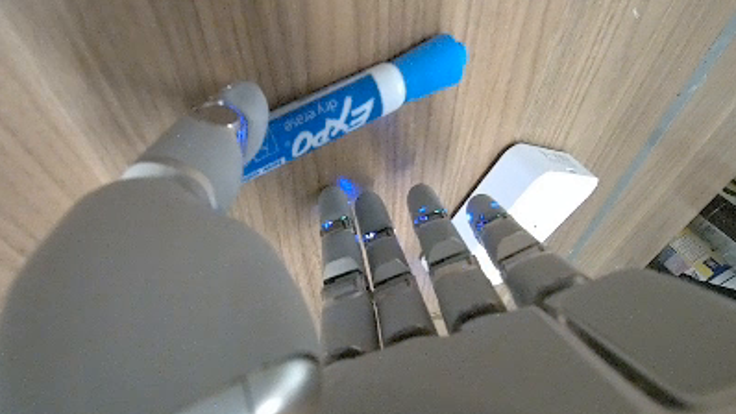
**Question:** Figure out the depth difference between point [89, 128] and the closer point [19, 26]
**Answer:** 2.4 centimeters

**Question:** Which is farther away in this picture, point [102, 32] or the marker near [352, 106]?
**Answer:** the marker near [352, 106]

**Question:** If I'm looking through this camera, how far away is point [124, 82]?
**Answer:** 10.6 centimeters

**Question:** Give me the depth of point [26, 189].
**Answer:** 10.9 centimeters

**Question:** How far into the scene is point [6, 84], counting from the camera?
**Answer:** 8.9 centimeters

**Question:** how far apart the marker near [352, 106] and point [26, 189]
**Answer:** 10.7 centimeters

